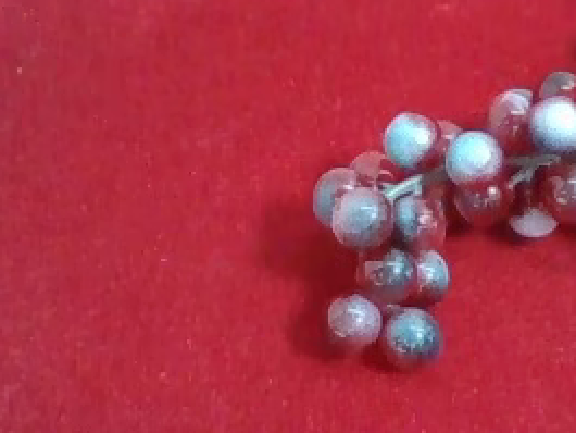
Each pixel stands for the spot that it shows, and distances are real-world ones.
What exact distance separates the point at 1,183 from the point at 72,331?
0.205ft

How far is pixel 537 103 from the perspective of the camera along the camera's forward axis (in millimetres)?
400

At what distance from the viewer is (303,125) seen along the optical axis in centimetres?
45.7

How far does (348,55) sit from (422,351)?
0.130 metres

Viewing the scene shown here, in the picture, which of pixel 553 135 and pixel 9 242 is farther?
pixel 9 242

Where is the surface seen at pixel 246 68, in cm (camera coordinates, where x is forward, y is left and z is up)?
(47.3, 1.4, 5.2)

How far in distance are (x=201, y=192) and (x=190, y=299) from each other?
41 mm

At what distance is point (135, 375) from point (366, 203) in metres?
0.087

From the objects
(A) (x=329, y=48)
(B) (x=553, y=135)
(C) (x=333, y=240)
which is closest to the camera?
(B) (x=553, y=135)

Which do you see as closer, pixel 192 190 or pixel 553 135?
pixel 553 135

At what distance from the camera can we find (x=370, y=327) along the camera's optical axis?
392 millimetres

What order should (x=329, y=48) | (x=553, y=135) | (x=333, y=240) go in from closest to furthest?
(x=553, y=135) → (x=333, y=240) → (x=329, y=48)

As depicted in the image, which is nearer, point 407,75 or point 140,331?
point 140,331

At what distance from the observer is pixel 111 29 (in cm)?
48.4

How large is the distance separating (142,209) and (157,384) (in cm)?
6.4

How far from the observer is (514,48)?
18.69 inches

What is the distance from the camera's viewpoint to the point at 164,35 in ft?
1.581

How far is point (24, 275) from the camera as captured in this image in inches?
16.81

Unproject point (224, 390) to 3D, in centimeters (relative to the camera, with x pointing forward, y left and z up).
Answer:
(40.1, 1.9, -5.2)

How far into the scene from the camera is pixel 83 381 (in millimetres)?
405

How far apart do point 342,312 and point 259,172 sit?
7.3cm

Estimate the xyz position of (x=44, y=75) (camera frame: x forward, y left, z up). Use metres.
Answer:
(0.473, 0.084, 0.049)

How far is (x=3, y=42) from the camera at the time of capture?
0.482 metres
